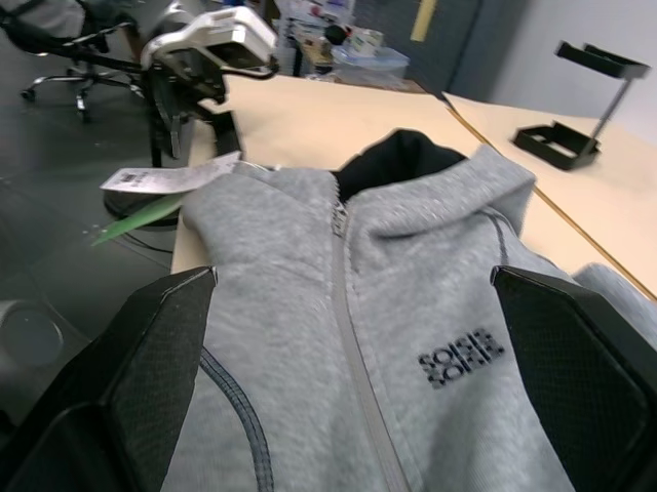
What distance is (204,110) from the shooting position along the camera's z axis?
1.240 feet

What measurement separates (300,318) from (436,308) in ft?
0.25

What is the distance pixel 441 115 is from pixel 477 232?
43.5 centimetres

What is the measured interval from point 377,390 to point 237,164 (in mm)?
179

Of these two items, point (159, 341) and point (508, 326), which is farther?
point (508, 326)

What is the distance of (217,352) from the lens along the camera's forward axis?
0.567 feet

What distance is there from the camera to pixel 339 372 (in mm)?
184

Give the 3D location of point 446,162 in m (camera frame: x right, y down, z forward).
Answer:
(0.090, -0.061, 0.297)

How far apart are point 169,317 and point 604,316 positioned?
0.255ft

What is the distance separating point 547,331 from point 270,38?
29.1 centimetres

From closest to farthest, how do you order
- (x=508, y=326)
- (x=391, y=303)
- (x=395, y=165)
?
(x=508, y=326)
(x=391, y=303)
(x=395, y=165)

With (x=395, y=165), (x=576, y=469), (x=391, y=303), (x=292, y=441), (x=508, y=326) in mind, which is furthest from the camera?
(x=395, y=165)

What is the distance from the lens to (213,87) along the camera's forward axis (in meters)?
0.34

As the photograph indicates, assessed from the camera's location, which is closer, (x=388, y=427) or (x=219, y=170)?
(x=388, y=427)

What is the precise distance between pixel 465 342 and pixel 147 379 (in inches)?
6.84

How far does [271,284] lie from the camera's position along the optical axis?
0.702 ft

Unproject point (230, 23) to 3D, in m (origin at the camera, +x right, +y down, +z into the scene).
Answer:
(-0.064, -0.155, 0.279)

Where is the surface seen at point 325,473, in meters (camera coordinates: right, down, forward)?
(0.001, 0.082, 0.144)

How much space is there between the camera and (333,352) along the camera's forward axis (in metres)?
0.19

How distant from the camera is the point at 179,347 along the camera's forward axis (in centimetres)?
7.8

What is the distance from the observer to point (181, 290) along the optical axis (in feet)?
0.27

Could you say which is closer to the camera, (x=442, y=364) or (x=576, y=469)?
(x=576, y=469)

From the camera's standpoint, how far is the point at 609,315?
0.233 ft
